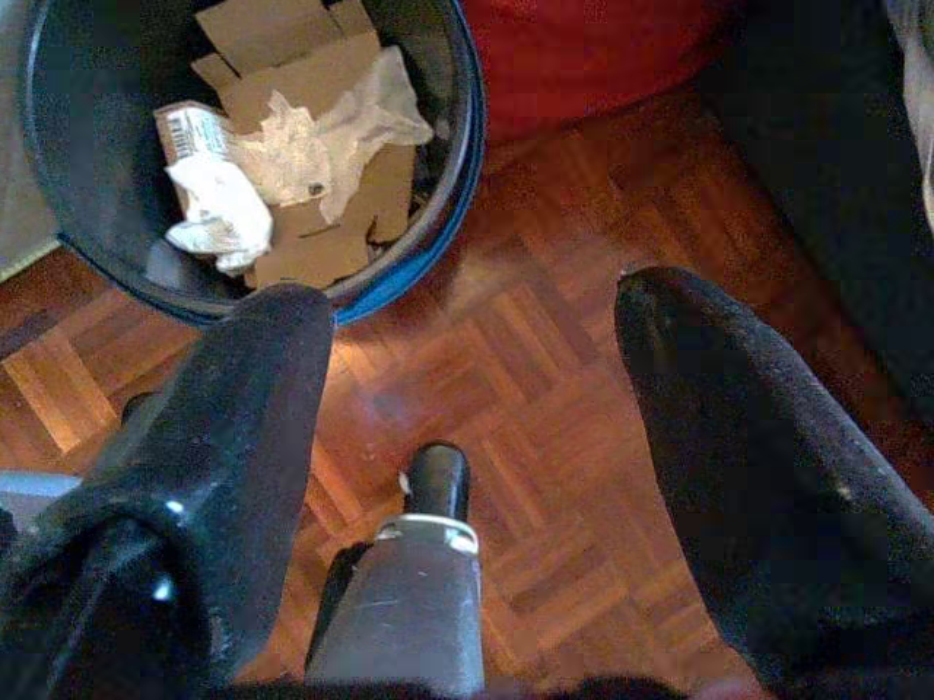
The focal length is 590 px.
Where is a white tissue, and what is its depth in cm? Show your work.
Location: (228, 222)
Endpoints: (219, 158), (219, 270)
Span in pixels = 270 - 158 = 112 px
Real span: about 9.7 cm
Distance = focal length * real span / span in pixels = 590 * 9.7 / 112 = 51.1 cm
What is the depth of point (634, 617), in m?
0.652
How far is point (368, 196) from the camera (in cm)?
50.3
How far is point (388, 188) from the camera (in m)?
0.501
